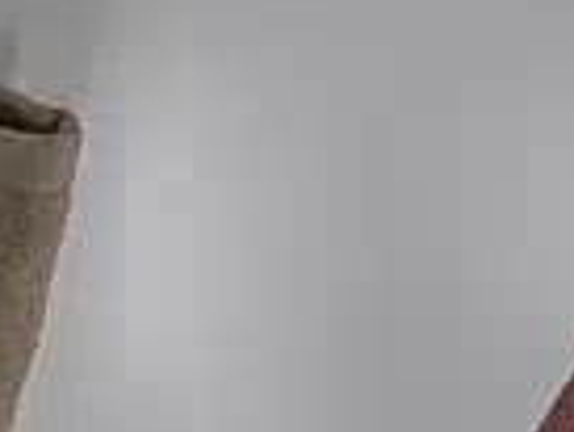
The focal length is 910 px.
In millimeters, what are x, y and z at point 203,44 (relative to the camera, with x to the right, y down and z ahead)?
(-24, -49, 253)

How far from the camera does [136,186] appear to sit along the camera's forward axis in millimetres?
270

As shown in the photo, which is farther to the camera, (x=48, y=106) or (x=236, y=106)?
(x=236, y=106)

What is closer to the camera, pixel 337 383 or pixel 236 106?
pixel 236 106

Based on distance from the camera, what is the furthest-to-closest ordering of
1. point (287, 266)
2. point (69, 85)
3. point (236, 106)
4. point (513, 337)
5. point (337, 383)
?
point (513, 337) > point (337, 383) > point (287, 266) > point (236, 106) > point (69, 85)

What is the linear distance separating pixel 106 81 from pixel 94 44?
0.042 feet

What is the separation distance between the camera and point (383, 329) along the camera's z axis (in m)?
0.40

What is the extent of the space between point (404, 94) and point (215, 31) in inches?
3.46

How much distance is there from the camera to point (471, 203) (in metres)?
0.38

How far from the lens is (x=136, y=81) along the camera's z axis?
0.809 feet

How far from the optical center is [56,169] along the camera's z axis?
240 millimetres

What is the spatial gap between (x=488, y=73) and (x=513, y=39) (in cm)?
1.4

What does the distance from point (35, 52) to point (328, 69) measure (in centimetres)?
10.1

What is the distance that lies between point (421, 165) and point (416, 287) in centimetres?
7.0

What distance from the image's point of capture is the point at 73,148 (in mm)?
241

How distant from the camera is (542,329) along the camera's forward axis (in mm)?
495

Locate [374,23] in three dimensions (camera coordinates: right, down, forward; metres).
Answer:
(0.027, -0.061, 0.288)

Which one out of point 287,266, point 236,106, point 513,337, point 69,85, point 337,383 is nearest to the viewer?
point 69,85

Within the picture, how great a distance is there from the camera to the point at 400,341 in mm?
419

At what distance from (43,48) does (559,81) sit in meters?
0.22

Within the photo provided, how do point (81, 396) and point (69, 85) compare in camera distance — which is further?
point (81, 396)

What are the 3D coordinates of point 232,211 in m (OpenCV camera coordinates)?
(-0.019, -0.002, 0.302)

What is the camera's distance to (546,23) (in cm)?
34.0
